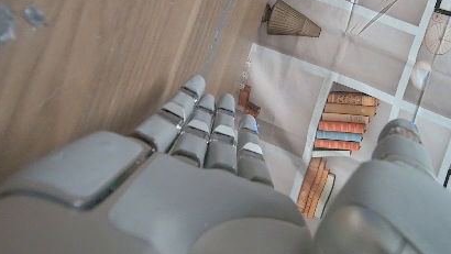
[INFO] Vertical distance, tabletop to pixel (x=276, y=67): 7 cm
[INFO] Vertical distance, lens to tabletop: 9 cm
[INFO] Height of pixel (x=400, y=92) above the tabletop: 34 cm
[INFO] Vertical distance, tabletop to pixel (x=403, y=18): 29 cm
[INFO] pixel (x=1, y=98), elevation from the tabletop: 0 cm
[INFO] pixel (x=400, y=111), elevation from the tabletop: 35 cm
